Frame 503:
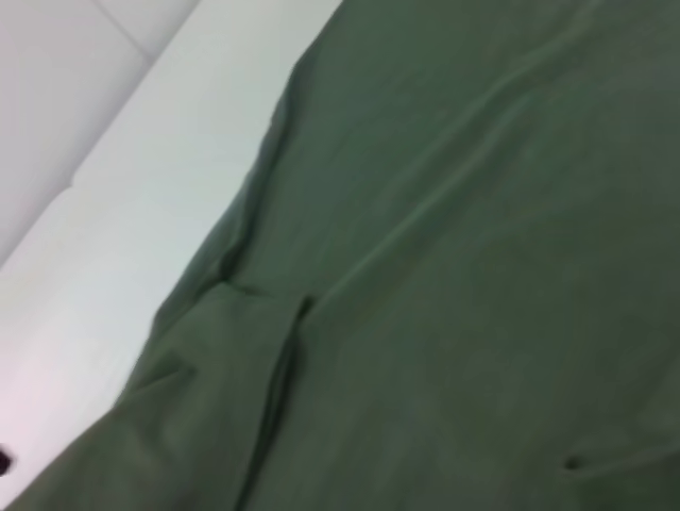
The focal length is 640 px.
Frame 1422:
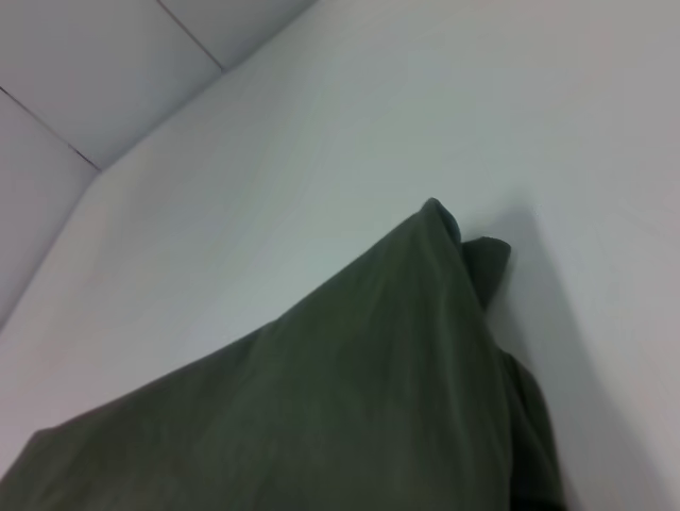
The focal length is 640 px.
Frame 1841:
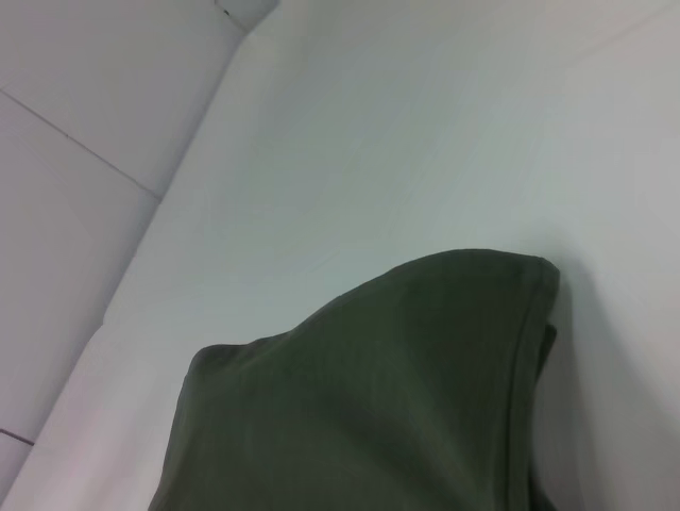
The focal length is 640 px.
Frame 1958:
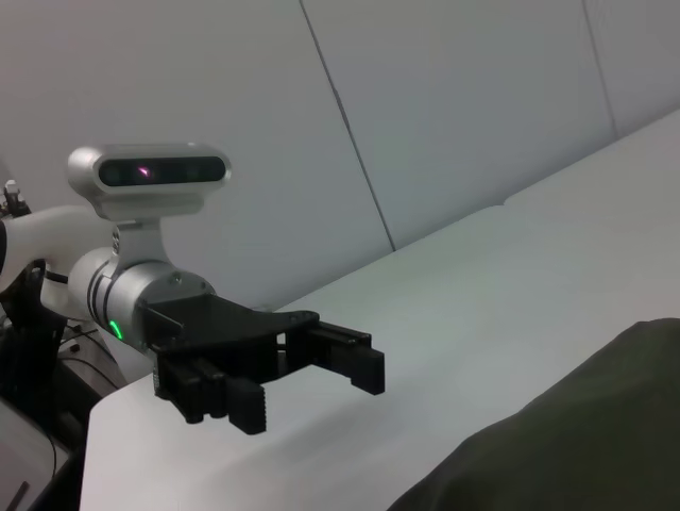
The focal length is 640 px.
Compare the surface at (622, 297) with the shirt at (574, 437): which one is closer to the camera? Of the surface at (622, 297) and the shirt at (574, 437), the camera is closer to the shirt at (574, 437).
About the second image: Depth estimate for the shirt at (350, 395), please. The picture puts the shirt at (350, 395) at a depth of 11.5 in.
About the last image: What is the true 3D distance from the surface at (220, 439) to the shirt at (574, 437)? The straight-line distance between the surface at (220, 439) and the shirt at (574, 437) is 12.7 in.
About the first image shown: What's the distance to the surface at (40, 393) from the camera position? The surface at (40, 393) is at a depth of 19.8 in.
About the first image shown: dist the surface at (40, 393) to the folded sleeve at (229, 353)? The surface at (40, 393) and the folded sleeve at (229, 353) sit about 8.6 in from each other.
